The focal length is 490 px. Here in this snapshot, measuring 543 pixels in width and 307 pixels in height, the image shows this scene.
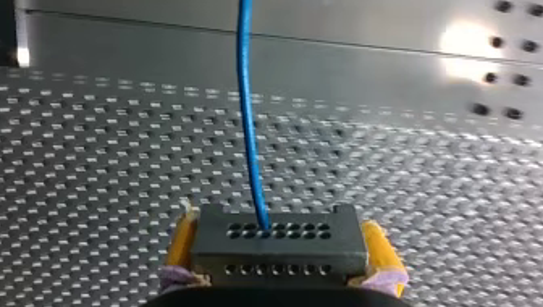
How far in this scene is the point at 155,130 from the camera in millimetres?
456

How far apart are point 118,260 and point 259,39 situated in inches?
10.41

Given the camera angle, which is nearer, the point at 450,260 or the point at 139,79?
the point at 139,79

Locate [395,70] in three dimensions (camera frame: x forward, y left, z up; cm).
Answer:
(43.6, -11.1, 7.4)

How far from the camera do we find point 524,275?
49.3 centimetres

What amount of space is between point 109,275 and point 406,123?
33.5cm

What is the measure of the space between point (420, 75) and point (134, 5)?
10.18 inches

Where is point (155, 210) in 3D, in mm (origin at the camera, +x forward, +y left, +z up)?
(480, 114, -57)

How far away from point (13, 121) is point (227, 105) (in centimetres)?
20.0

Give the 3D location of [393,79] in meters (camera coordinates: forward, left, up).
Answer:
(0.439, -0.110, 0.066)

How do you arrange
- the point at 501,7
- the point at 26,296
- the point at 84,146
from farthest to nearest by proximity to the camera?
1. the point at 26,296
2. the point at 84,146
3. the point at 501,7

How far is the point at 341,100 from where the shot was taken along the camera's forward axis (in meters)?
0.45

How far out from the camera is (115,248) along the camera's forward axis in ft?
1.62

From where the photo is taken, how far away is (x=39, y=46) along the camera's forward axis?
0.44m

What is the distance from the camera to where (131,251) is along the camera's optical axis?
0.49 metres

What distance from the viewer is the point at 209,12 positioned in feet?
1.39

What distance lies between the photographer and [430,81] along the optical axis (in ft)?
1.44

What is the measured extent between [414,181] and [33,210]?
375mm

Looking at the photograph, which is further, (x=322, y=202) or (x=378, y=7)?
(x=322, y=202)

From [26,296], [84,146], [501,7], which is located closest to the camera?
[501,7]

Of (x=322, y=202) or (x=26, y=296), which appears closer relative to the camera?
(x=322, y=202)

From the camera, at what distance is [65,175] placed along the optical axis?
47.1 cm
